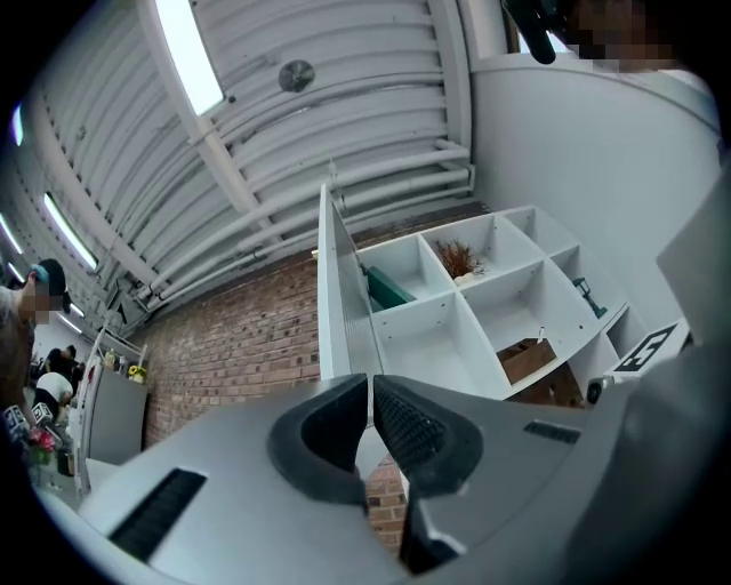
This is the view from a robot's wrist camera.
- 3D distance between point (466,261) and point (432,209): 91.2 cm.
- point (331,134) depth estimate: 103.8 cm.
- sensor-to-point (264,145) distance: 97.4 cm.
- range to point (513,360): 39.6 cm.
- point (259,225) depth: 126.1 cm.
